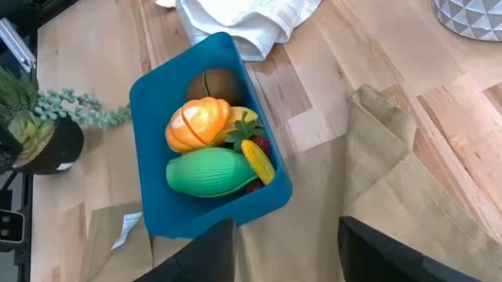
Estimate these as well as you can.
I'm the arm. In my wrist camera, how far is the white patterned pot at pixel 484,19 above or below where I'm pointing in millimetres?
Answer:
Up by 86 mm.
Exercise: find the lateral displacement from the fingertips to the white care label at pixel 130,219. Report lengths in millimetres.
Answer:
Left by 159 mm.
Question for the scene: gripper goes 390 mm ahead in its facing direction — is the white care label at pixel 130,219 still beyond it? True or false?
Answer:
False.
